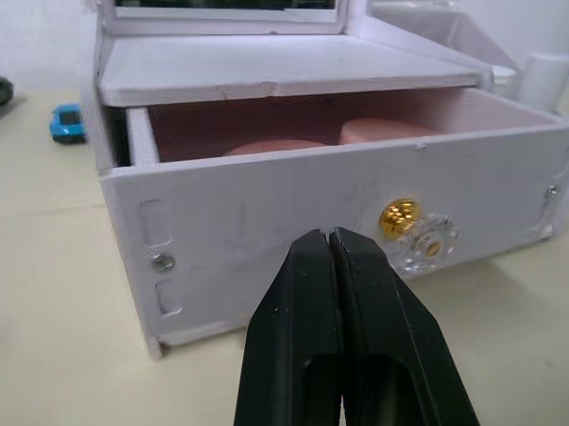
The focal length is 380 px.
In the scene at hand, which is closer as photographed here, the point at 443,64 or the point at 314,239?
the point at 314,239

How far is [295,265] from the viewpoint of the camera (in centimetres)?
7.3

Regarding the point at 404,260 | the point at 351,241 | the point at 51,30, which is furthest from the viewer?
the point at 51,30

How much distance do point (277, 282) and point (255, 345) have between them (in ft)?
0.046

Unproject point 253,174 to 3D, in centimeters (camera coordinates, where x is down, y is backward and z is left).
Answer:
(-0.9, -9.0, 0.8)

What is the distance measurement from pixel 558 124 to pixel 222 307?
0.133 metres

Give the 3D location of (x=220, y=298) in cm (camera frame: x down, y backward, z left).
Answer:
(2.5, -11.1, 1.9)

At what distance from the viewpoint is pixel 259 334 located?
6.4 centimetres

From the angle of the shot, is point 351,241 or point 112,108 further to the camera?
point 112,108

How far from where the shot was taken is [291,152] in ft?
0.299

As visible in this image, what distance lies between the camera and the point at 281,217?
100mm

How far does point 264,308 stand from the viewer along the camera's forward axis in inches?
2.72

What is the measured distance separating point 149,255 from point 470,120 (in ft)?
0.516

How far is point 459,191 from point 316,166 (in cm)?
5.4

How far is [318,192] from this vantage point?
0.324ft

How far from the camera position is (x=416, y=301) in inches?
2.66

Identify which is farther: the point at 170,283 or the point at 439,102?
the point at 439,102

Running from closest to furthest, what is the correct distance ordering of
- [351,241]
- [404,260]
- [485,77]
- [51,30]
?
[351,241] < [404,260] < [485,77] < [51,30]

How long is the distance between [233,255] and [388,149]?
5.1 cm

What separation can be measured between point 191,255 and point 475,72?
0.513ft

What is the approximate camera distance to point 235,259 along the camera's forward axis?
0.104m

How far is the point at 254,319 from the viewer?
2.73 inches

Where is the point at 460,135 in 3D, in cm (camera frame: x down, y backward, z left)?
(-2.3, -11.1, -5.3)
